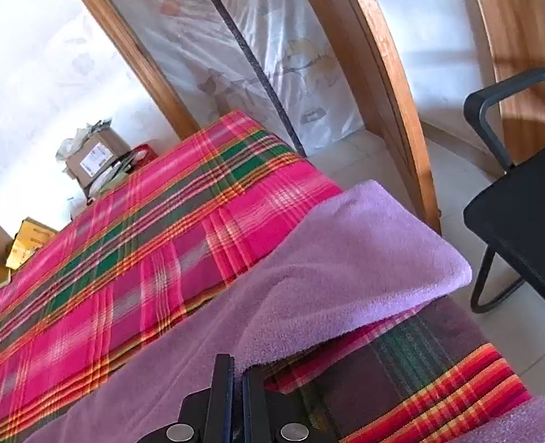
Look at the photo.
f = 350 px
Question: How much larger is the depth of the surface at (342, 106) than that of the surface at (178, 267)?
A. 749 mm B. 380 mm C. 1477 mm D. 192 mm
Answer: C

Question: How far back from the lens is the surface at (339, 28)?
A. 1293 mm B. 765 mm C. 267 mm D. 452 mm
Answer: A

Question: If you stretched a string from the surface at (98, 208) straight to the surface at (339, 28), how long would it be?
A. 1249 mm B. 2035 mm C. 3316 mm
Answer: A

